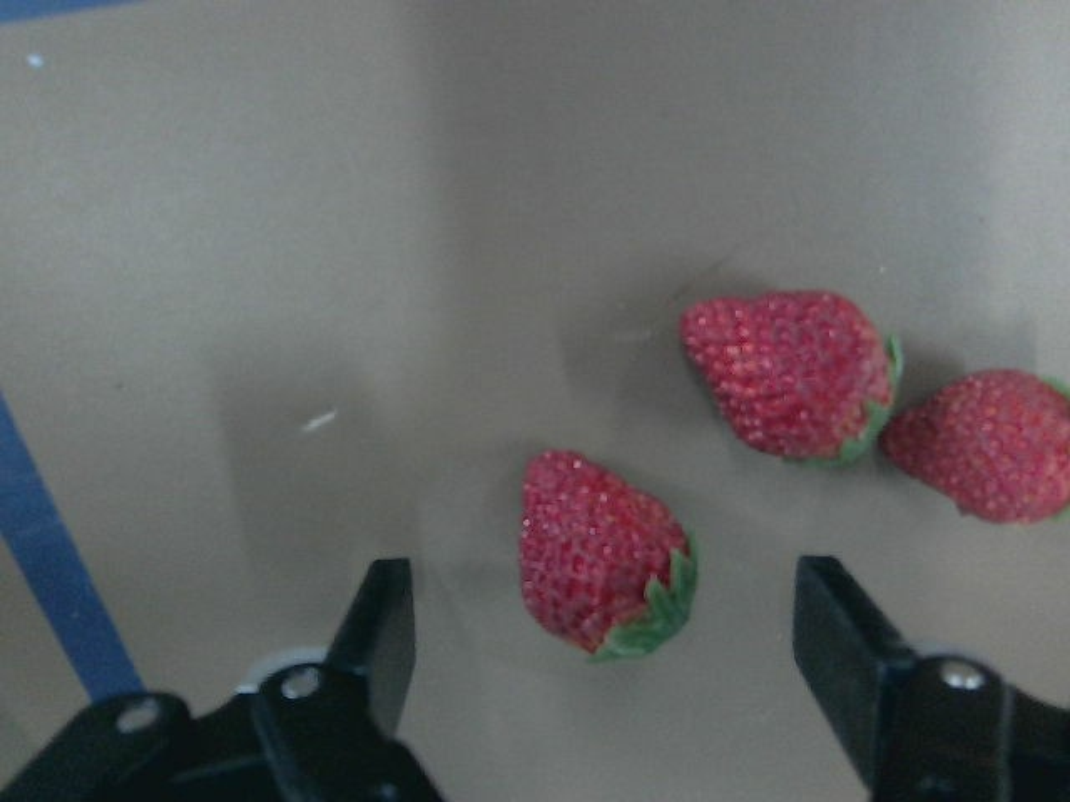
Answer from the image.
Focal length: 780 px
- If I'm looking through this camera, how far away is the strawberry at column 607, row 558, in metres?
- 0.13m
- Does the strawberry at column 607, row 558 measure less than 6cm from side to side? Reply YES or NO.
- YES
